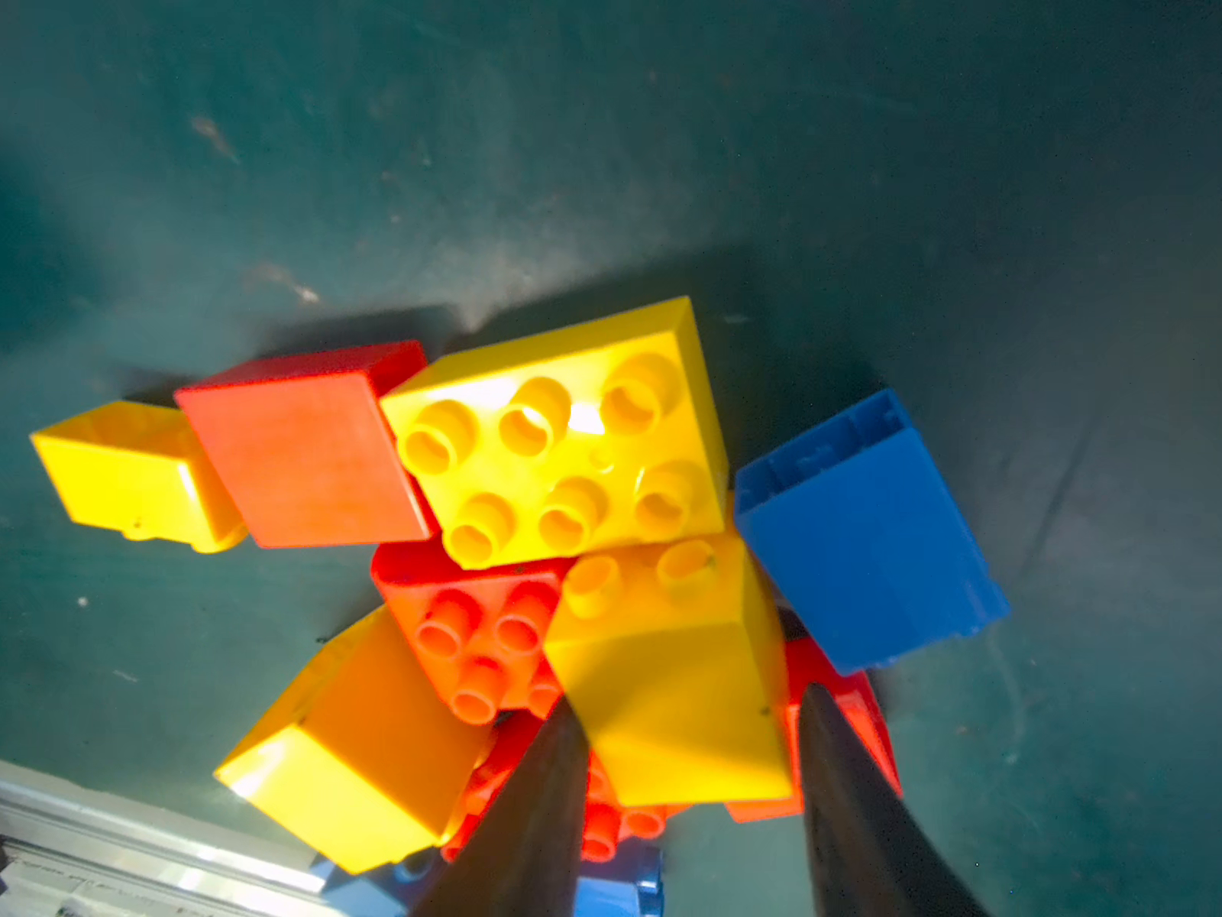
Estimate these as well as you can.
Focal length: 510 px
[request] After mirroring the image horizontally, which of the two has the smaller x coordinate, the blue lego seen at 850,523 or the square yellow brick seen at 661,647?
[reply] the blue lego
[request] Does nudging the blue lego seen at 850,523 toward the left edge of the picture mean closing in on the square yellow brick seen at 661,647 sideways?
[reply] yes
